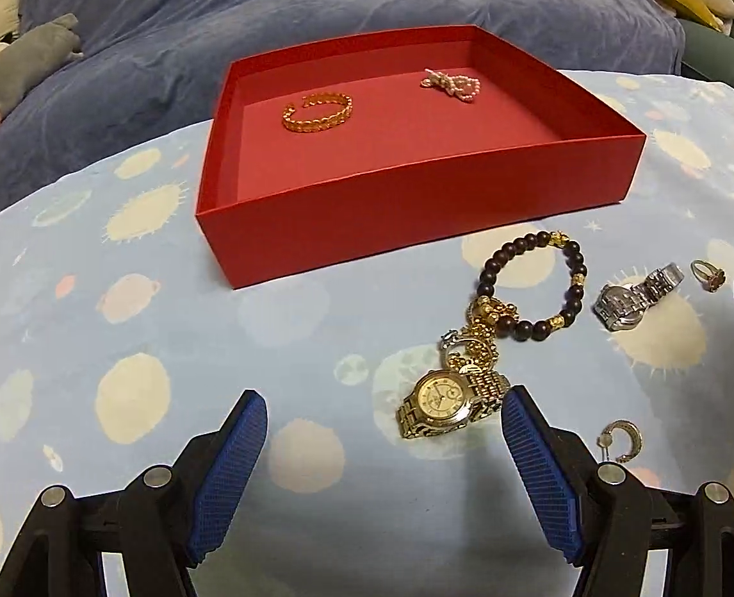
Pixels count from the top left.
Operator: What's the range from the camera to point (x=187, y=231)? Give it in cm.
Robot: Its depth is about 22.6 cm.
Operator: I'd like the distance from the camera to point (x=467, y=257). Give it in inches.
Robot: I'd estimate 7.6 in.
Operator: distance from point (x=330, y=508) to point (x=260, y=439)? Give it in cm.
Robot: Straight line: 3.8 cm.
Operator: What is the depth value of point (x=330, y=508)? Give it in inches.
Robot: I'd say 4.9 in.
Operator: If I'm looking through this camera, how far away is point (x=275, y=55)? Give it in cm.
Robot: Estimated at 30.6 cm.
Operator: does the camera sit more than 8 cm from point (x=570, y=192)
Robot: yes
